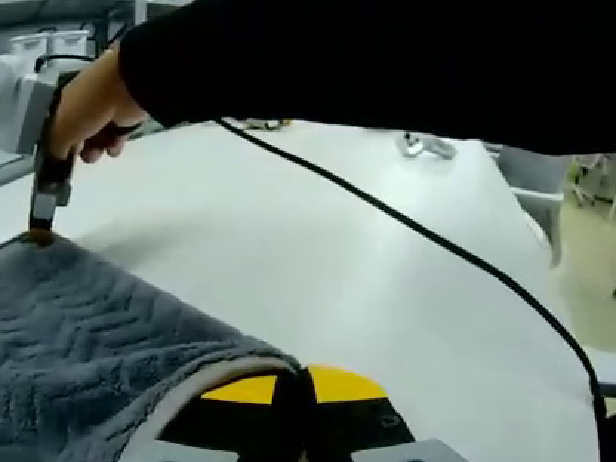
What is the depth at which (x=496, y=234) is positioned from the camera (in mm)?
282

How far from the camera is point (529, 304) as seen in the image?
0.18 meters

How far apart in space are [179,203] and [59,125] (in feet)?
0.67

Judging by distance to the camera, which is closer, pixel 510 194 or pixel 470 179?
pixel 510 194

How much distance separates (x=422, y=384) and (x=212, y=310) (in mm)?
132

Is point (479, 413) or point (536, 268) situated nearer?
point (479, 413)

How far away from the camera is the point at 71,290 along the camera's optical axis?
151mm

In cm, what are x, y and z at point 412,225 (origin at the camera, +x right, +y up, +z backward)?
(10.4, 0.5, -30.1)

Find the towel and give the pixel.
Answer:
[62, 379]

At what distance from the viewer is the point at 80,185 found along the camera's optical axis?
47.5 cm

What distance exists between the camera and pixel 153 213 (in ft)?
1.10

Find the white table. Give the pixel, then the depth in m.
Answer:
(403, 290), 0.207 m

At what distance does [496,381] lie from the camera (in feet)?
0.42

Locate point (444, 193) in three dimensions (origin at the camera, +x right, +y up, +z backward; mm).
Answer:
(186, 51, -395)

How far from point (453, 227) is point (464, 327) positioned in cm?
15.3

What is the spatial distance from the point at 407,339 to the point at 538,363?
0.278 feet

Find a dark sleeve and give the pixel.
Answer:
(433, 39)

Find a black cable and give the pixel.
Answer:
[433, 239]

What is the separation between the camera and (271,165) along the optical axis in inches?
20.70

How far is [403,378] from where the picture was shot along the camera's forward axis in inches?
5.50

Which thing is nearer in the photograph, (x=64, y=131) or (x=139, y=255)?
(x=64, y=131)
